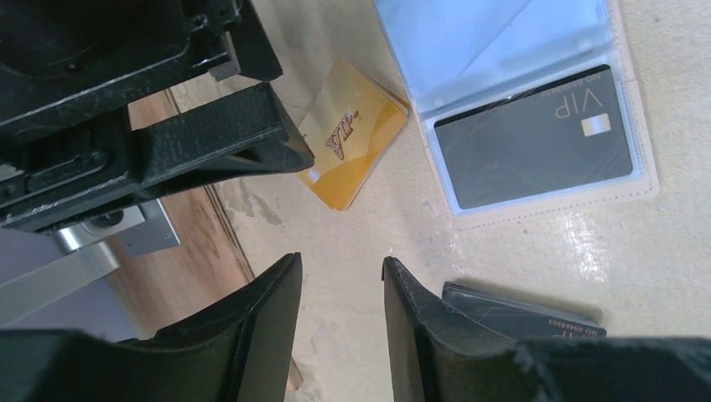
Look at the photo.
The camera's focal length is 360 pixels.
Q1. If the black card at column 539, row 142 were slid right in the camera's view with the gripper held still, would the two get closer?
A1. No

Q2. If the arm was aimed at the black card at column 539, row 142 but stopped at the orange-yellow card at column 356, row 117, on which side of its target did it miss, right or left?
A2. Left

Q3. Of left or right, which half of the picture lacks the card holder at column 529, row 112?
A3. Left

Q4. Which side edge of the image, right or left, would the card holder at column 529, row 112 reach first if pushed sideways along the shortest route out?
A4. Right

